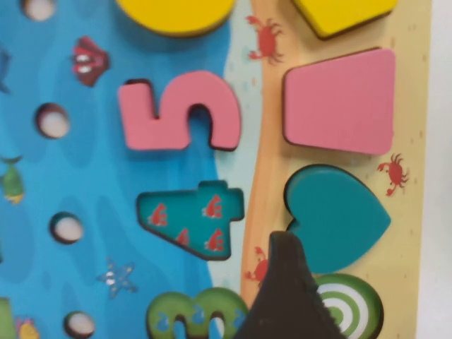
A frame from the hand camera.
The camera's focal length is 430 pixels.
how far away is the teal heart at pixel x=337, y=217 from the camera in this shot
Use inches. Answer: 5.5
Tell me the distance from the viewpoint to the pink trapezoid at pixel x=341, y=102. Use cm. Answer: 13.2
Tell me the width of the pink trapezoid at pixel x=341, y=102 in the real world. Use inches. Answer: 1.3
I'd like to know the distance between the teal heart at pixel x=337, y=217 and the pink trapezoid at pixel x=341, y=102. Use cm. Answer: 3.7
